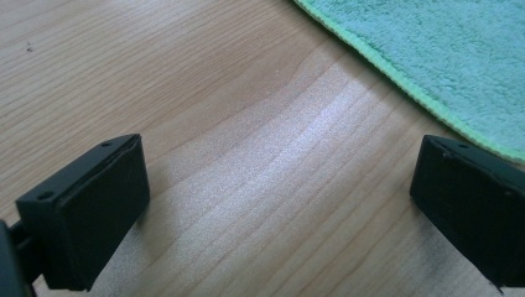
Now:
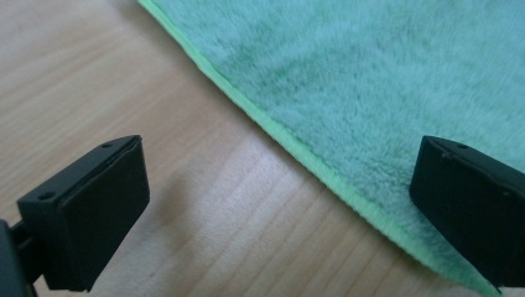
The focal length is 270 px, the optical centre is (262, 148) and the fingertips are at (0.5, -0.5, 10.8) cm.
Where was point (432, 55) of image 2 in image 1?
out of view
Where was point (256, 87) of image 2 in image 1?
[330, 4]
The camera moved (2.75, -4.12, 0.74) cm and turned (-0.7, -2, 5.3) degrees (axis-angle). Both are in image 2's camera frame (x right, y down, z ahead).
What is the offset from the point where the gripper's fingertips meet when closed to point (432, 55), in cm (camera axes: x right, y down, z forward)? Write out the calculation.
Same point in image 1: out of view, so can't triangulate
Depth ≈ 11.1 cm
Right of the camera = (x - centre x) × depth / focal length = (432 - 262) × 11.1 / 270 = 7.0 cm
Down from the camera = (y - centre y) × depth / focal length = (55 - 148) × 11.1 / 270 = -3.8 cm
Offset = (right, down, depth) - fingertips = (7.0, -3.8, 11.1) - (0.5, -0.5, 10.8) = (6.5, -3.3, 0.3) cm
Is that point where the fingertips would close? no
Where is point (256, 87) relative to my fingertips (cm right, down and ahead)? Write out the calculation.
Same point in image 1: (330, 4)
Lens distortion: small
With the camera's turn undone = (330, 4) rotated by (0.7, 2, -5.3) degrees = (327, -8)
Parallax in y = -8 - 87 = -95 px
Pixels from centre = -8 - 148 = -156 px
Depth = (focal length × move down - pixels from centre × move ahead) / parallax = (270 × (-4.12) - (-156) × 0.74) / (-95) = (-1112.4 - (-115.44)) / (-95) = -996.96 / (-95) = 10.5 cm
Right of the camera = (x - centre x) × depth / focal length = (256 - 262) × 10.5 / 270 = -0.2 cm
Down from the camera = (y - centre y) × depth / focal length = (87 - 148) × 10.5 / 270 = -2.4 cm
Offset = (right, down, depth) - fingertips = (-0.2, -2.4, 10.5) - (0.5, -0.5, 10.8) = (-0.7, -1.9, -0.3) cm
Is that point where the fingertips would close? no
